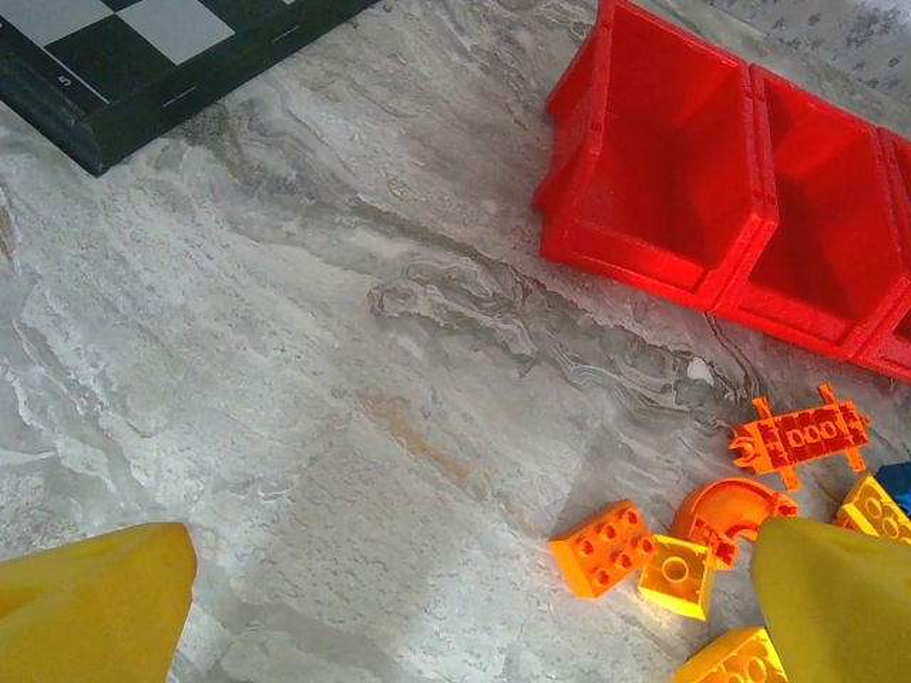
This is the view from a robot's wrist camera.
1. If this photo were flipped horizontally, which side would the orange brick at 608,547 be on, right or left?
left
2. Hit the yellow lego at 678,575 sideways toward the nearest side edge of the frame. Which way is that, right or left?
right
